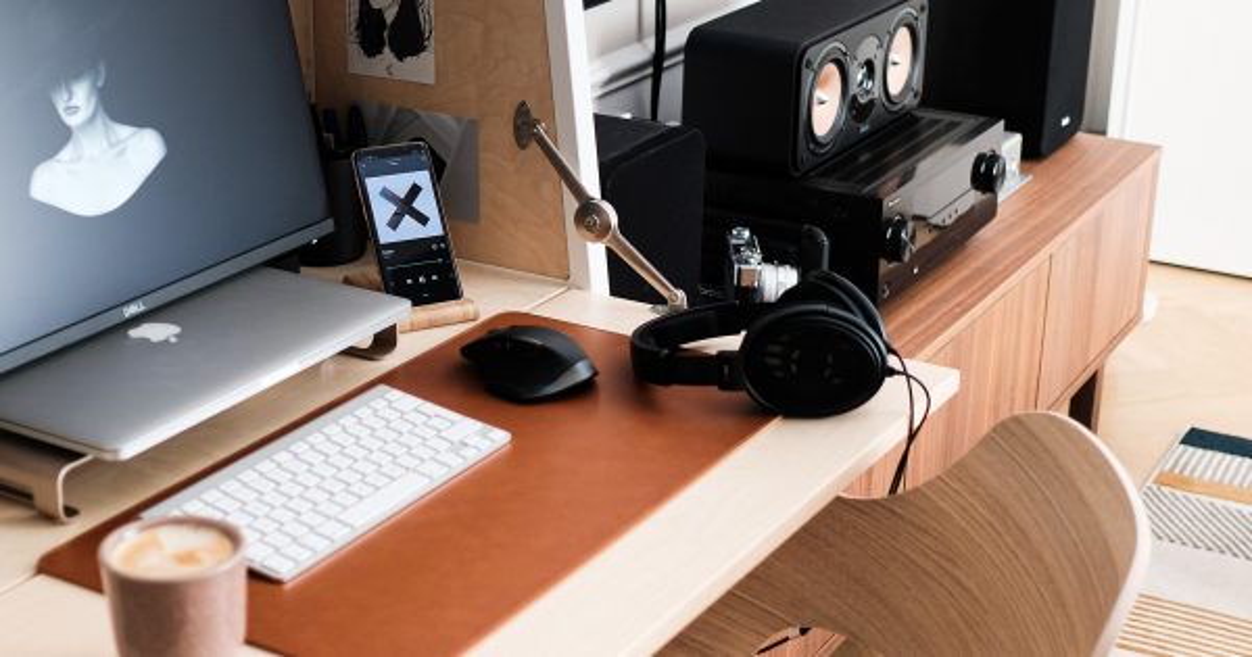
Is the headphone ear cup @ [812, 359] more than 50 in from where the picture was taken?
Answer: yep
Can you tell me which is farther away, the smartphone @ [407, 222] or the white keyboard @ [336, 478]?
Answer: the smartphone
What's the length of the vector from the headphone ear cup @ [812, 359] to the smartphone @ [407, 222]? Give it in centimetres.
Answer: about 39.4 cm
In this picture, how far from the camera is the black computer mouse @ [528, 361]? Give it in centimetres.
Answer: about 199.2 cm
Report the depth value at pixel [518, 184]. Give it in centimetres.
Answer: about 218.0 cm
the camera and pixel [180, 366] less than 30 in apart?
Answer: nope
